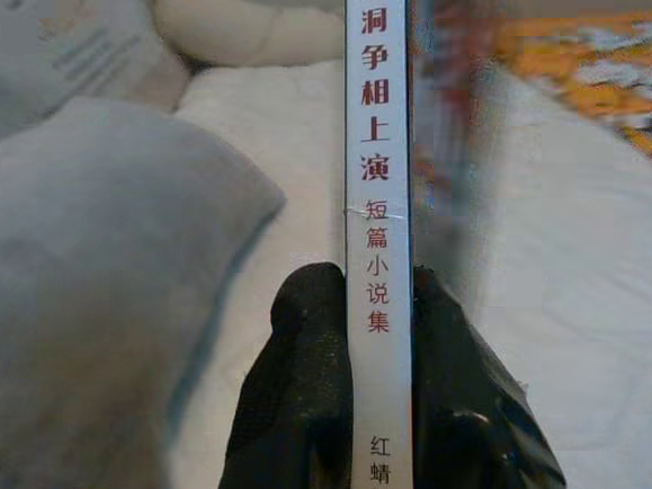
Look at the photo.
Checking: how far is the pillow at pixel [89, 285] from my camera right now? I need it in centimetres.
Estimated at 28.1 centimetres.
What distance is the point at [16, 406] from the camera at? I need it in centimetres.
It's roughly 24.2 centimetres from the lens.
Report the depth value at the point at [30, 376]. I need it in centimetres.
Approximately 24.7 centimetres.
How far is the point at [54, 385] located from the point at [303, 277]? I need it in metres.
It's about 0.230 metres.
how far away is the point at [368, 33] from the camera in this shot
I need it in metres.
Estimated at 0.078 metres.
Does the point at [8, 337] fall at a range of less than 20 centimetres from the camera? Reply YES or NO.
NO
